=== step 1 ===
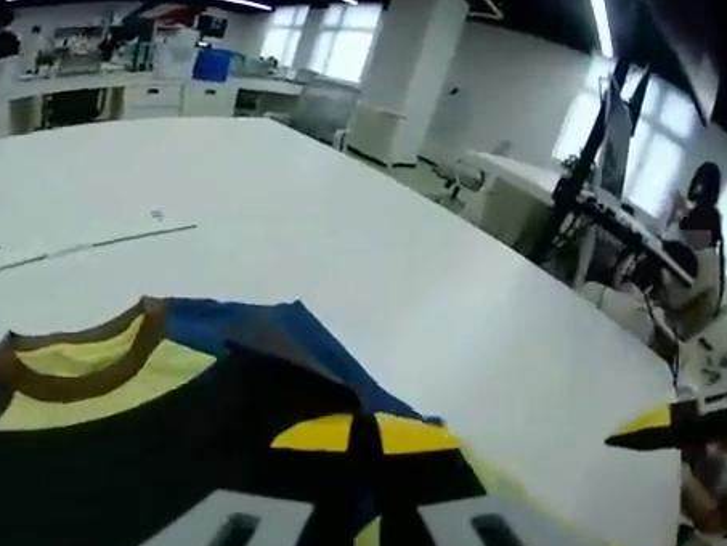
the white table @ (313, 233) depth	15.4 inches
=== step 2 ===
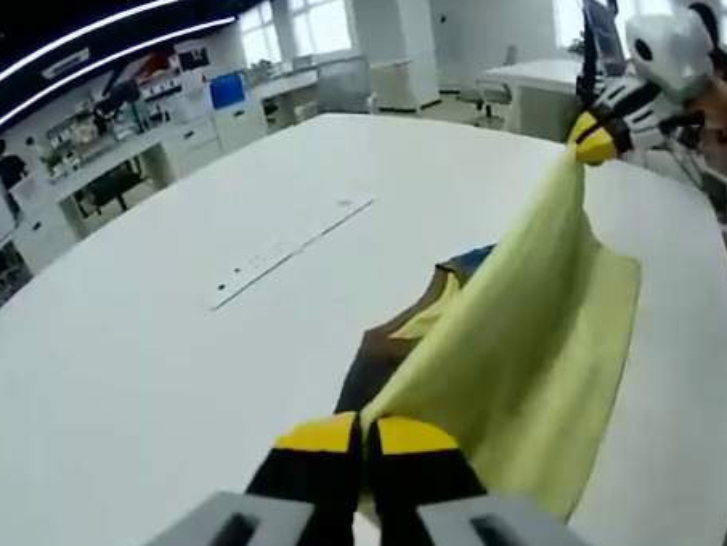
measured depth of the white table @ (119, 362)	12.9 inches
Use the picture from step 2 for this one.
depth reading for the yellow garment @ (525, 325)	8.1 inches
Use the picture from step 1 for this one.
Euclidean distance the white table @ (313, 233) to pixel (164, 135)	19.0 inches
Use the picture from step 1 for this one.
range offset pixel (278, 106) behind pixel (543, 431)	108.3 inches
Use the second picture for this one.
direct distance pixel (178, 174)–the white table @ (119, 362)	79.3 inches
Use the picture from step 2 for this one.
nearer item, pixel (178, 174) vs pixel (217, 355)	pixel (217, 355)
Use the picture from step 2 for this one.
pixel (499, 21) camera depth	133.9 inches
